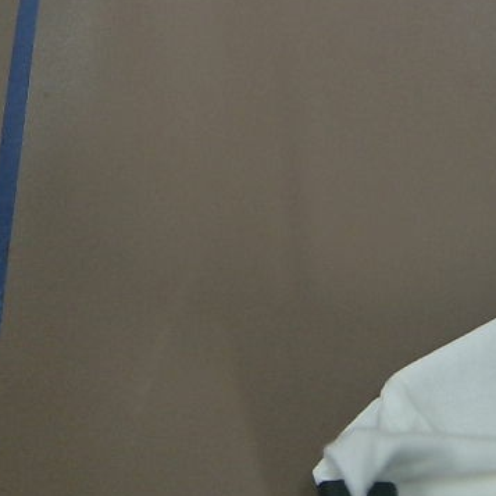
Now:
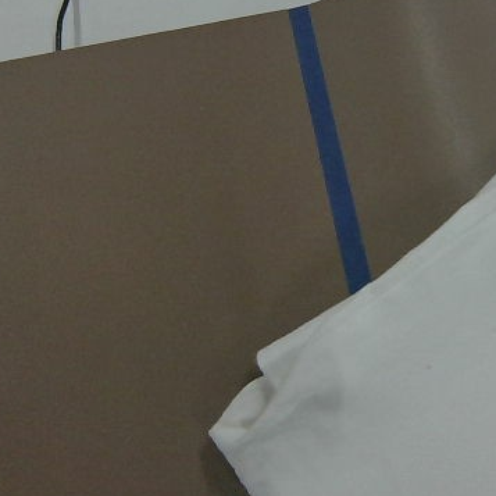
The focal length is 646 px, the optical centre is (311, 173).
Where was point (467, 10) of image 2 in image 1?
out of view
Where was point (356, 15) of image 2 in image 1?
out of view
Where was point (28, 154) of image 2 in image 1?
out of view
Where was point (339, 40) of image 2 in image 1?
out of view
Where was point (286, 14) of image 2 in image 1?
out of view
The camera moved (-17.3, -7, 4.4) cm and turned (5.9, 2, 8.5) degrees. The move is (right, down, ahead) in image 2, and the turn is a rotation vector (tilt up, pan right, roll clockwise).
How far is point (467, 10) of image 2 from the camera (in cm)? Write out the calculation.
Match in image 1: out of view, so can't triangulate
Depth ≈ 31.9 cm
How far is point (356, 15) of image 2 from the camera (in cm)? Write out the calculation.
Match in image 1: out of view, so can't triangulate
Depth ≈ 32.1 cm
